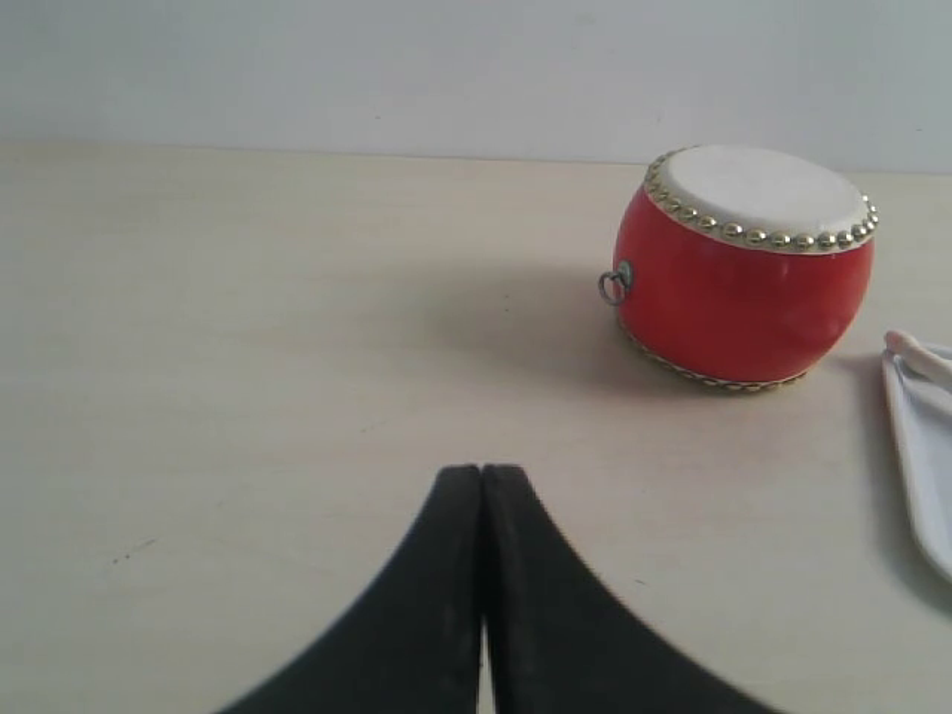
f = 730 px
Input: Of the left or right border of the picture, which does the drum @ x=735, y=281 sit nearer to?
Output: right
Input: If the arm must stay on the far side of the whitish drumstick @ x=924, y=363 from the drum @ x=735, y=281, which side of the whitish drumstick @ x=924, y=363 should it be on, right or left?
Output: right
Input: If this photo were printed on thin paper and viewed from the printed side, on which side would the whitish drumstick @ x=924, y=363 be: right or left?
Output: right
